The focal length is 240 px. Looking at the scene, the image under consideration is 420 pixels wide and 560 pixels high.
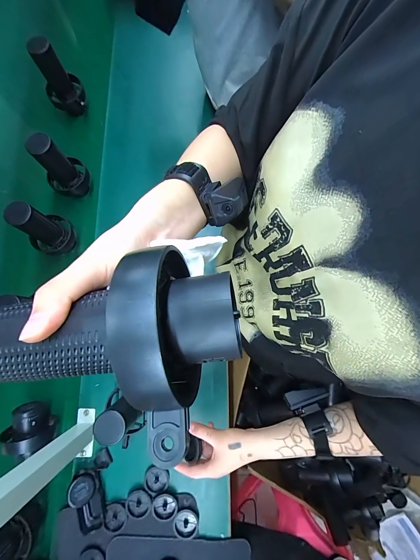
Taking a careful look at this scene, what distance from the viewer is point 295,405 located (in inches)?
15.89

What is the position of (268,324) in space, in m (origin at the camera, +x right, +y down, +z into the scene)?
(0.073, 0.055, 0.302)

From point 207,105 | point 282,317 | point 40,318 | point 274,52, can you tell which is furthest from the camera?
point 207,105

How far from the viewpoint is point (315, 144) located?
0.19m

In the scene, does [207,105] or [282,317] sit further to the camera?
[207,105]

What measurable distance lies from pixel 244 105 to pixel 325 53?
9.9 cm

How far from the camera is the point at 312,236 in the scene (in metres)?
0.22

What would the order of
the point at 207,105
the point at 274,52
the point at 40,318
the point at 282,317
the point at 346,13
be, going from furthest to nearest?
the point at 207,105 → the point at 282,317 → the point at 274,52 → the point at 346,13 → the point at 40,318

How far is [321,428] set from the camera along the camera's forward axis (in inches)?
14.23

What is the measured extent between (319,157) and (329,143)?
11 mm

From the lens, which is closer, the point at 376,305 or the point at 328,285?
the point at 376,305

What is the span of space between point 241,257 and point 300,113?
0.586 feet

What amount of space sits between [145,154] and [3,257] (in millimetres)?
1074

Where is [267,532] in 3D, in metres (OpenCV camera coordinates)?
(0.169, 0.744, 0.722)

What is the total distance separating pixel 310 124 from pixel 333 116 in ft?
0.06

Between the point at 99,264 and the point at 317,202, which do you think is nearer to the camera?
the point at 99,264

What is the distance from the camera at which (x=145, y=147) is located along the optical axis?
0.90 m

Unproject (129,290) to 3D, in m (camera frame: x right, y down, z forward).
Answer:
(-0.046, 0.006, 0.142)

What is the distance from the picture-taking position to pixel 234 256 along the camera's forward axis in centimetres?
35.0

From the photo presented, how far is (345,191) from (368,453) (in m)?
0.36

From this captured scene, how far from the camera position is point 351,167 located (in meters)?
0.17

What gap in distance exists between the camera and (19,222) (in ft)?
1.61

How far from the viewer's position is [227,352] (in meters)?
0.14
